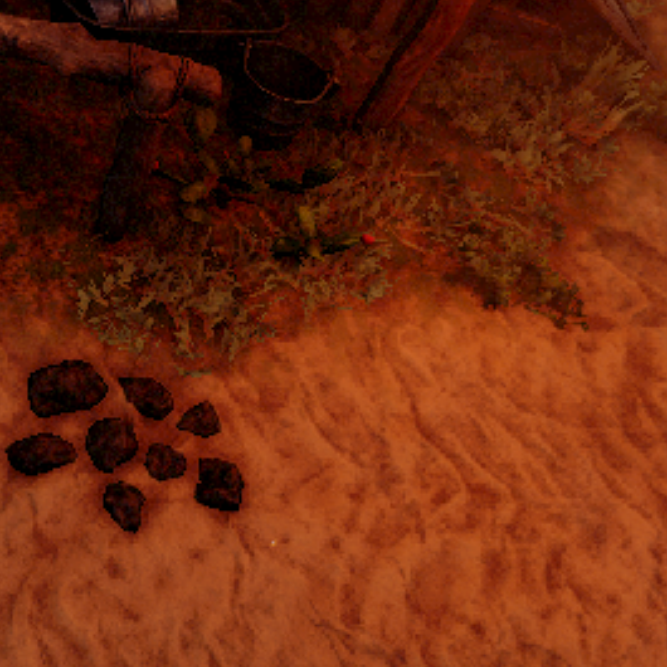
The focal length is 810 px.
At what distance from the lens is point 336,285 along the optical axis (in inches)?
156

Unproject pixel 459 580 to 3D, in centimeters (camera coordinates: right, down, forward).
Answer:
(44, 94, 333)

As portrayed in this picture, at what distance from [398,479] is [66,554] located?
1.42m

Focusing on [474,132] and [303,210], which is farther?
[474,132]

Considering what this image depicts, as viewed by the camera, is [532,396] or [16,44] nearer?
[16,44]

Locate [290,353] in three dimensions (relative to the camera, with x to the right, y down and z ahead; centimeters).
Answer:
(-21, 8, 362)

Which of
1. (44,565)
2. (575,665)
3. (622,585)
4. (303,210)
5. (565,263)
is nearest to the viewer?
(44,565)

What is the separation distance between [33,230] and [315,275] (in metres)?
1.34

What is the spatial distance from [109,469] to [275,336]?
1.06 meters

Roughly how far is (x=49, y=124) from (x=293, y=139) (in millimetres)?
1375

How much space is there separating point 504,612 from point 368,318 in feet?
4.53

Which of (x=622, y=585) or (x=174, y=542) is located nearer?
(x=174, y=542)

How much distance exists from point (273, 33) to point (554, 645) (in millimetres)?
3200

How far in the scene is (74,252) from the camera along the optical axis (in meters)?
3.39

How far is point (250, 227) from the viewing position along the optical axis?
3971mm

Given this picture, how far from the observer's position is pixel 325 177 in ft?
12.3

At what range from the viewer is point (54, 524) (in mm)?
2717

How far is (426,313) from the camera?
4131mm

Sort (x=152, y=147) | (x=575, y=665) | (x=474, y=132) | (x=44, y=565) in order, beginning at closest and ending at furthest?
(x=44, y=565) → (x=152, y=147) → (x=575, y=665) → (x=474, y=132)

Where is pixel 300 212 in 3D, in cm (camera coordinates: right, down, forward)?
(-18, -59, 396)

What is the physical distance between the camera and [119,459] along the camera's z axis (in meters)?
2.89

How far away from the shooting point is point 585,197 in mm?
5363

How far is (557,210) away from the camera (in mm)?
5157
